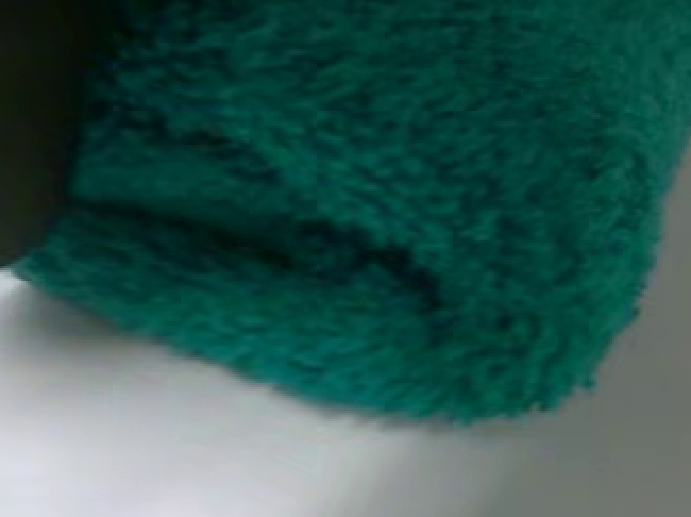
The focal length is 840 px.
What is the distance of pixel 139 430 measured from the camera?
0.132 metres

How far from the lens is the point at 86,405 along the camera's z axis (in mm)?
137

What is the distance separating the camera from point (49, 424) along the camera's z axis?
13.5 cm

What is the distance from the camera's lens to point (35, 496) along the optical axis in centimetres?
12.6

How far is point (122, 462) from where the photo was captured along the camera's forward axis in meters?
0.128

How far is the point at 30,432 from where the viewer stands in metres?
0.134

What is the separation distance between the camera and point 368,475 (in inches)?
4.75
